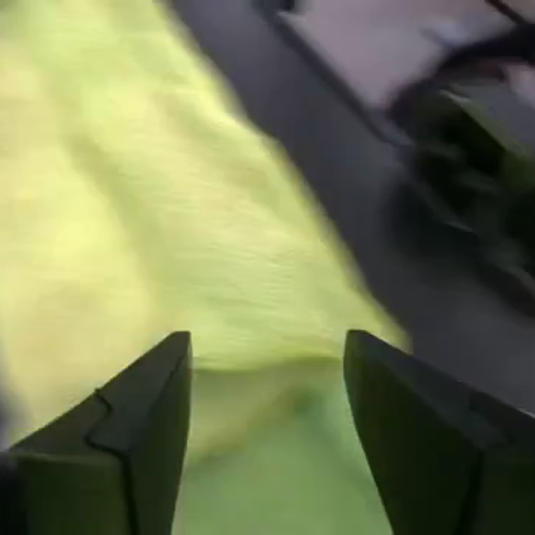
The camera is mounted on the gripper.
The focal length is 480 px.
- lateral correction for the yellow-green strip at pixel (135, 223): left
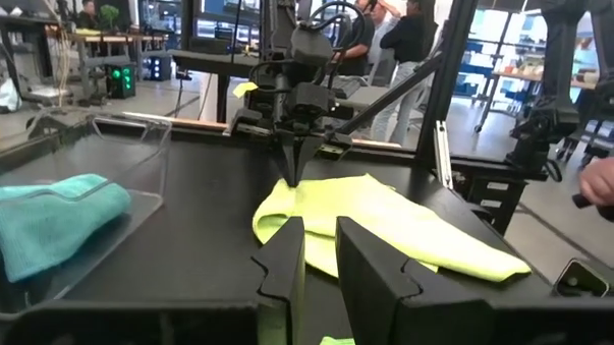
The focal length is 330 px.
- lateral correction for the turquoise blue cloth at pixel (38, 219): left
